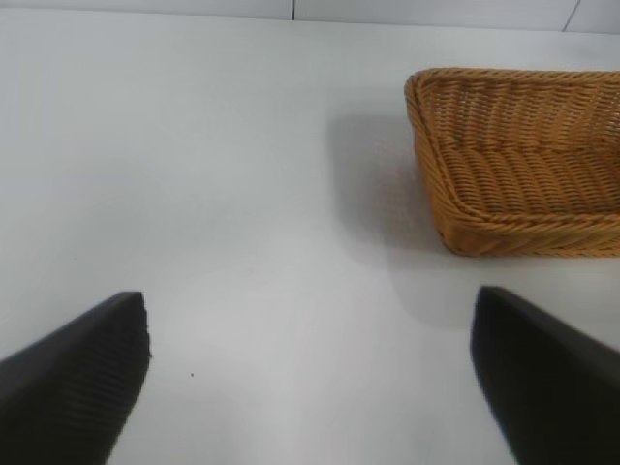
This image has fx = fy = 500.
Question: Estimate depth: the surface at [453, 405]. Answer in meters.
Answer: ~0.369 meters

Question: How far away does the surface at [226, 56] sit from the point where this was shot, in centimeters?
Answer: ~60.7 centimeters

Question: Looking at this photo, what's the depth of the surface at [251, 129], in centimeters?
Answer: ~53.2 centimeters

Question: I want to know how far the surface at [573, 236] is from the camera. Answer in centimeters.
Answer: ~38.6 centimeters

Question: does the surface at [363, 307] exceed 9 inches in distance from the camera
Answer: yes

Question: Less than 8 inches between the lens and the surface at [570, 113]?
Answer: no

